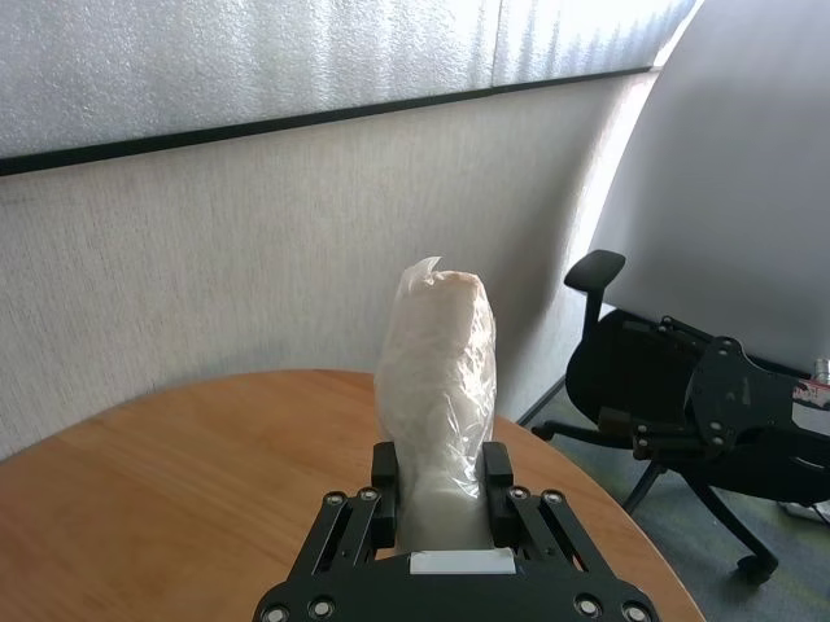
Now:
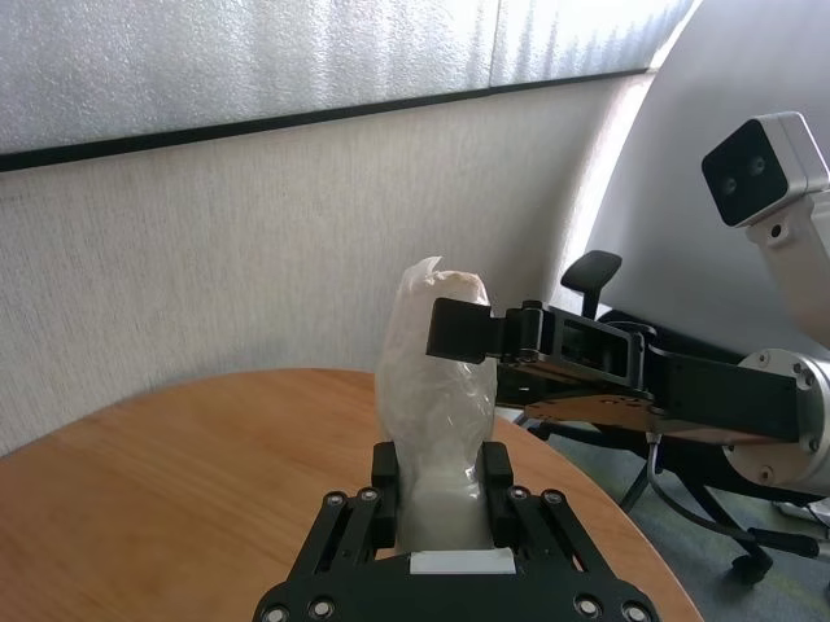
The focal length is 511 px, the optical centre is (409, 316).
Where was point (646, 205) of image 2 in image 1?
[649, 204]
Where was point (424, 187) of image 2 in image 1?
[426, 187]
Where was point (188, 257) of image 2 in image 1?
[190, 258]
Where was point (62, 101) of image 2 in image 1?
[65, 105]
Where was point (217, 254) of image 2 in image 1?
[219, 256]
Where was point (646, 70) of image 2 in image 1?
[649, 69]
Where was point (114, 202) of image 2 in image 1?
[117, 205]
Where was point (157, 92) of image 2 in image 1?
[159, 95]
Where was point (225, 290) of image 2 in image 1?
[227, 292]
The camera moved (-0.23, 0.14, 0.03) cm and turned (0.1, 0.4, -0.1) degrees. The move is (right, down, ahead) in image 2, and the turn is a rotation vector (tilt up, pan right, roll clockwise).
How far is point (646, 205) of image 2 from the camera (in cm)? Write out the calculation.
Match in image 1: (649, 204)
Lens distortion: small
With the camera's turn undone = (649, 204) rotated by (-0.1, -0.4, 0.1) degrees = (645, 206)
Parallax in x = 645 - 646 = -1 px, too small to triangulate
Estimated depth ≈ 120.3 cm
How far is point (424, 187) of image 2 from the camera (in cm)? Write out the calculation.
Match in image 1: (426, 187)
Lens distortion: small
With the camera's turn undone = (426, 187) rotated by (-0.1, -0.4, 0.1) degrees = (423, 188)
Parallax in x = 423 - 424 = -1 px, too small to triangulate
Estimated depth ≈ 74.5 cm
